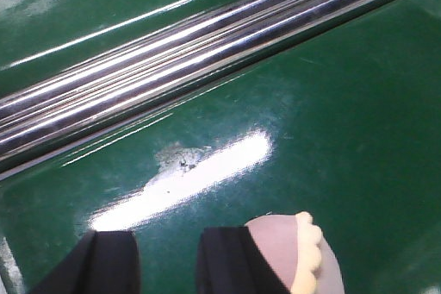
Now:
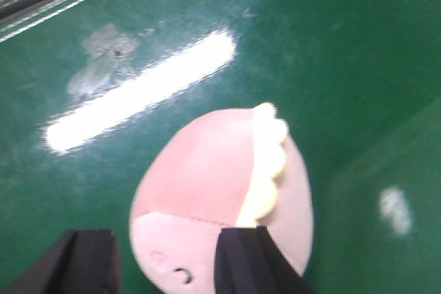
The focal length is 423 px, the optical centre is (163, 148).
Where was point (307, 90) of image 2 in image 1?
[338, 200]
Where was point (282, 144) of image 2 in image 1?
[317, 245]
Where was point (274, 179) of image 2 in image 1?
[313, 272]
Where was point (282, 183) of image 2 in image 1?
[320, 275]
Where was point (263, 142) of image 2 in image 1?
[304, 243]
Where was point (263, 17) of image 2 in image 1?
[299, 139]
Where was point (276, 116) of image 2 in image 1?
[313, 223]
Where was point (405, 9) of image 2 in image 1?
[417, 136]
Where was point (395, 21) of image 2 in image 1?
[410, 145]
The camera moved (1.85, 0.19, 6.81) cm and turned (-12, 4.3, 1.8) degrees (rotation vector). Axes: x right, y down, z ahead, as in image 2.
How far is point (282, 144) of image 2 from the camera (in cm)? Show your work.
In image 1: (317, 245)
Lens distortion: small
Corrected for the turn = (317, 245) rotated by (12, -4.3, -1.8) degrees = (280, 149)
Parallax in y = 149 - 144 = 5 px, too small to triangulate
Depth by eye: about 17.4 cm
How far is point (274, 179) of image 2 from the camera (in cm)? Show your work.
In image 1: (313, 272)
Lens distortion: small
Corrected for the turn = (313, 272) rotated by (12, -4.3, -1.8) degrees = (276, 174)
Parallax in y = 174 - 179 = -5 px, too small to triangulate
Depth by eye: about 16.5 cm
